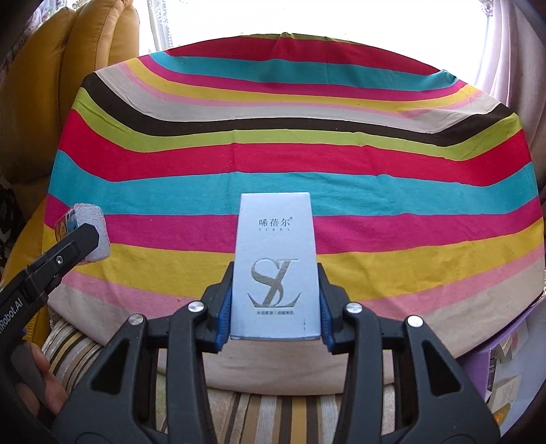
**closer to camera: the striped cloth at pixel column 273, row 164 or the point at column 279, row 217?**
The point at column 279, row 217

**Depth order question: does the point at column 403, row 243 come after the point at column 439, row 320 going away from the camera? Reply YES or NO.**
YES

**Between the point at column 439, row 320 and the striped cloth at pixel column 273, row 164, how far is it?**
25.2 cm

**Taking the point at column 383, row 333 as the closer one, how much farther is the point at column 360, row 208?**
14.5 cm

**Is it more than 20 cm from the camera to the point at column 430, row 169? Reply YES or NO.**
YES

